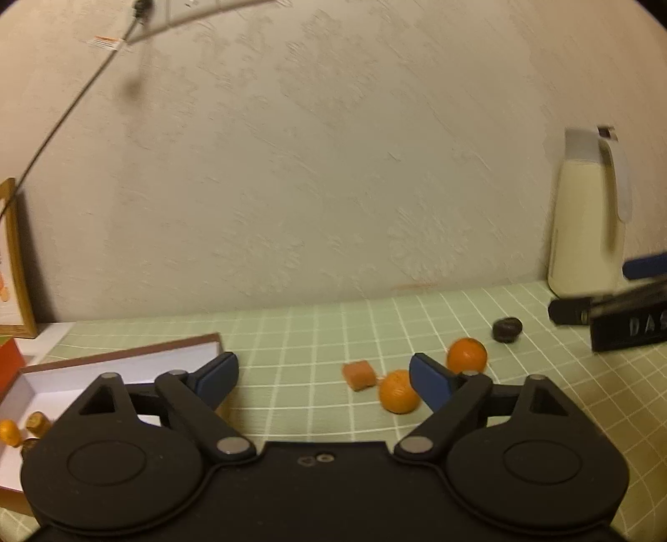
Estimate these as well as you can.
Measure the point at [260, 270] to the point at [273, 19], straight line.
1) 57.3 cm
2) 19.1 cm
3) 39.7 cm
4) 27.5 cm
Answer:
3
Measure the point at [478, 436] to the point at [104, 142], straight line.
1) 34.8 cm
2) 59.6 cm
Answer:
2
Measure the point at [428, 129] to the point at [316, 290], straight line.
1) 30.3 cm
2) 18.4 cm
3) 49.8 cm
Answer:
1
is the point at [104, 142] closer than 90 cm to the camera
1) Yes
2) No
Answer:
1
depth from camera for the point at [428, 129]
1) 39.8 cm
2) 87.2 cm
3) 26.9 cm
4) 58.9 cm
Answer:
1
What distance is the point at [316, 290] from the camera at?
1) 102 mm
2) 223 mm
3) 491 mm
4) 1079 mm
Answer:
3
